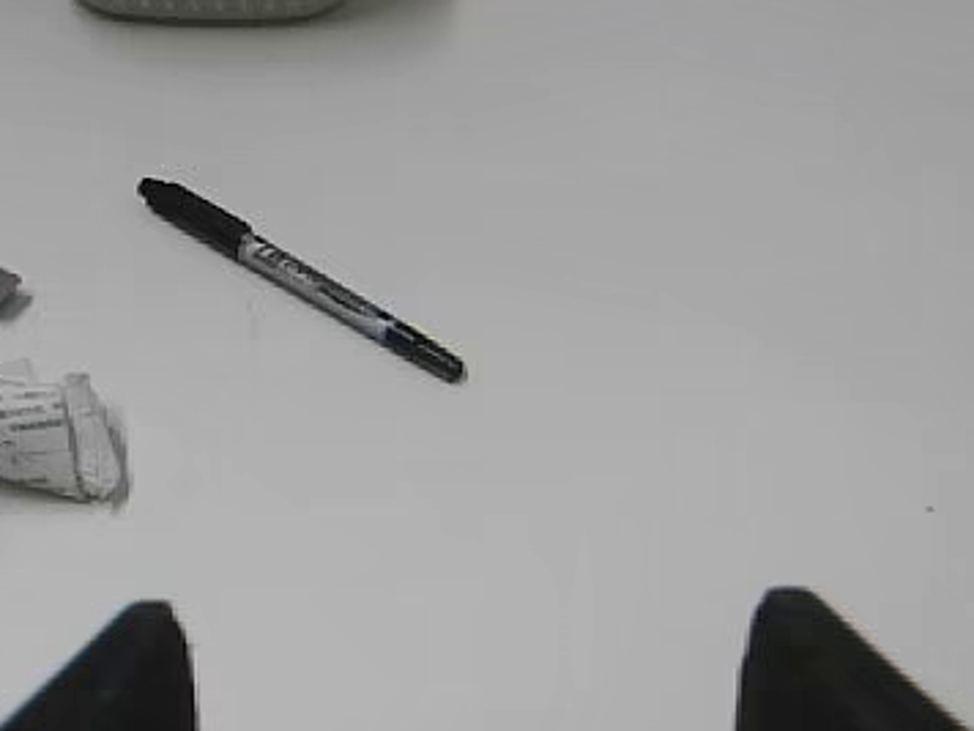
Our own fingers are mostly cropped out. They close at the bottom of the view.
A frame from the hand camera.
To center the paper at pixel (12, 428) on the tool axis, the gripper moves 12.8 cm left and 8.8 cm down.
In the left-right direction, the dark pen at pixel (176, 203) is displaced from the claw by 9.8 cm left.
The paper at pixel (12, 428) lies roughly 29.8 cm from the fingertips.
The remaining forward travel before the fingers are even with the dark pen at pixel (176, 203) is 36.3 cm.
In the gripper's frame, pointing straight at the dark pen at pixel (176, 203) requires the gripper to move down.
